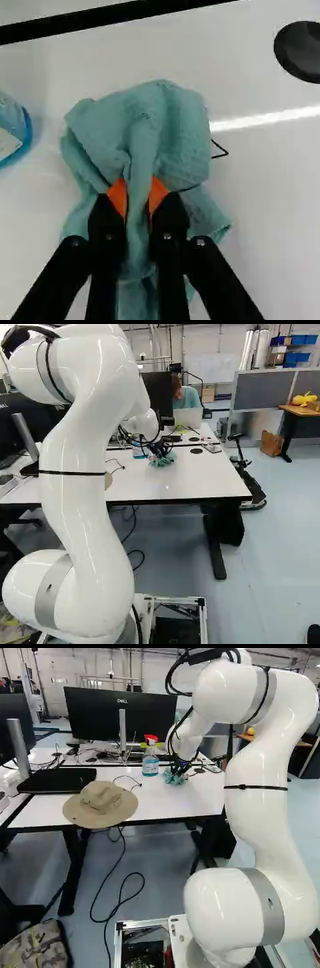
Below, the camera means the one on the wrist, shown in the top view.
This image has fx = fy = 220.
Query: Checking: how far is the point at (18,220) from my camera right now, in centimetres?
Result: Estimated at 20.5 centimetres.
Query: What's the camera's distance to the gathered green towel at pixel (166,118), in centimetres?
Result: It's about 16.7 centimetres away.
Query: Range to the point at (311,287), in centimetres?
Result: The camera is 20.9 centimetres from the point at (311,287).
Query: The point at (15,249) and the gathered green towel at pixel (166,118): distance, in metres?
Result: approx 0.189 metres
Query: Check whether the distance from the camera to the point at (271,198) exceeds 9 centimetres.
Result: Yes.
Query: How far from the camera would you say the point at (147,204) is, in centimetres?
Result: Roughly 13.3 centimetres.
